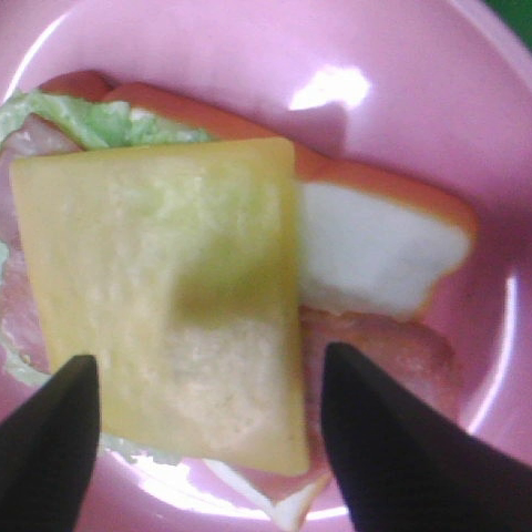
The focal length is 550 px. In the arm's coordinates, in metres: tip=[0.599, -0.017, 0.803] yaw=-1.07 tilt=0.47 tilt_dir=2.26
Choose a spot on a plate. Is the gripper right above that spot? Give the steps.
Plate: at (421, 89)
Where the gripper would land: (238, 341)
Error right in the picture ≈ 0.028 m
Error up in the picture ≈ 0.058 m
Picture right, in the arm's axes = (cos(yaw), sin(yaw)) = (cos(-1.07), sin(-1.07)) = (0.480, -0.877)
Picture up, in the arm's axes = (-sin(yaw), cos(yaw)) = (0.877, 0.480)
Move = error right · picture right + error up · picture up = 0.028 · (0.480, -0.877) + 0.058 · (0.877, 0.480) = (0.064, 0.003) m
New position = tip + move = (0.599, -0.017) + (0.064, 0.003) = (0.663, -0.014) m
Length of the move = √(0.064² + 0.003²) = 0.064 m
Lined up (within 0.02 m)? 0.064 ≥ 0.02, so no
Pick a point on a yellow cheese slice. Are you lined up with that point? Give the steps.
Yellow cheese slice: at (161, 248)
Where the gripper would land: (238, 341)
Error right in the picture ≈ -0.022 m
Error up in the picture ≈ 0.020 m
Picture right, in the arm's axes = (cos(yaw), sin(yaw)) = (cos(-1.07), sin(-1.07)) = (0.480, -0.877)
Picture up, in the arm's axes = (-sin(yaw), cos(yaw)) = (0.877, 0.480)
Move = error right · picture right + error up · picture up = -0.022 · (0.480, -0.877) + 0.020 · (0.877, 0.480) = (0.007, 0.029) m
New position = tip + move = (0.599, -0.017) + (0.007, 0.029) = (0.606, 0.012) m
Length of the move = √(0.007² + 0.029²) = 0.030 m
Lined up (within 0.02 m)? 0.030 ≥ 0.02, so no
